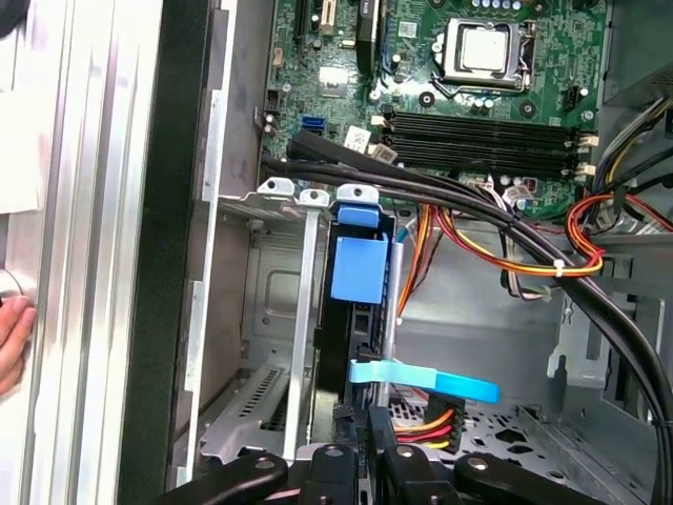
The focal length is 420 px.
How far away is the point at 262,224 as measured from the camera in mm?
330

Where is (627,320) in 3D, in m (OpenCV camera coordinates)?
(0.147, 0.032, 0.209)

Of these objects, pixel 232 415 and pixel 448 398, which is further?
pixel 232 415

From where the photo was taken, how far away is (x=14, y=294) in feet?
1.114

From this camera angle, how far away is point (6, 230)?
34.5 centimetres

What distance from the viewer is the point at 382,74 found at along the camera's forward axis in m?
0.312

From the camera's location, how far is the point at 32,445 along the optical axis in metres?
0.342

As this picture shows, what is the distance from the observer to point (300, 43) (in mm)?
313

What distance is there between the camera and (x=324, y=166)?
0.829ft

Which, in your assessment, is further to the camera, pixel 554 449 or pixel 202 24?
pixel 554 449

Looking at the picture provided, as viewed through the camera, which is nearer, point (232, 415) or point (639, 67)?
point (232, 415)

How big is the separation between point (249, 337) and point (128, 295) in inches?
4.26

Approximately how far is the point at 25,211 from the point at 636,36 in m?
0.483

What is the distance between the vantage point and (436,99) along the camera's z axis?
1.020ft

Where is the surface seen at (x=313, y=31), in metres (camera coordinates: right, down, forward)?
(-0.017, -0.172, 0.313)

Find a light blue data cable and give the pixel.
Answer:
(420, 378)

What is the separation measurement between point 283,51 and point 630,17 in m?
0.252
